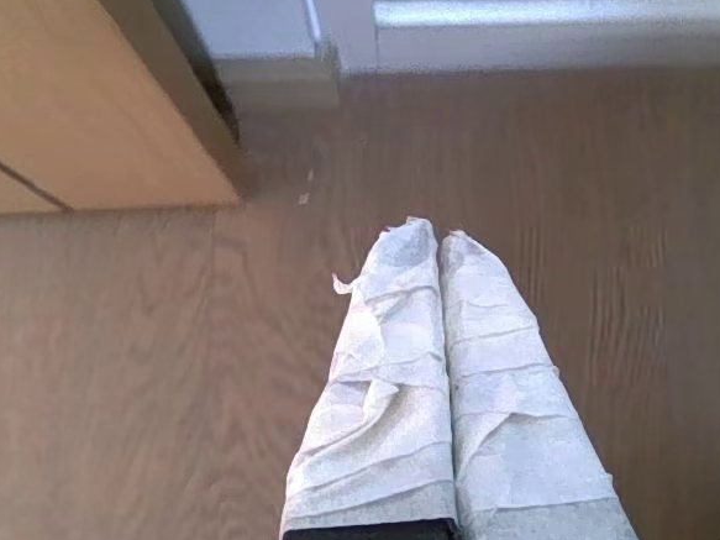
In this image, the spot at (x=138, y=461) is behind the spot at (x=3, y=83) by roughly 23.9 cm.
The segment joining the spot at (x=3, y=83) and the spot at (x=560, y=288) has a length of 47.9 cm.
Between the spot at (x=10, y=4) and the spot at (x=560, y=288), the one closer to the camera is the spot at (x=10, y=4).
